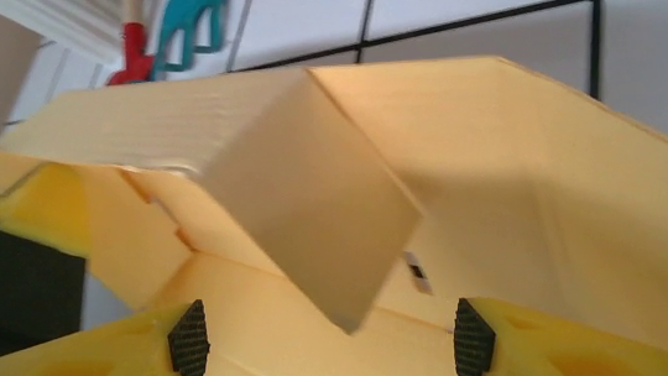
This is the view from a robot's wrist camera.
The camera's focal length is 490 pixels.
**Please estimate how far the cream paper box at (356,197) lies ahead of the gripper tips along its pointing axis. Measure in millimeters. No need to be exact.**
26

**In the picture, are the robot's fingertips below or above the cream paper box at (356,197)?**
below

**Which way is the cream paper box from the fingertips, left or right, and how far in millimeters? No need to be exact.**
6 right

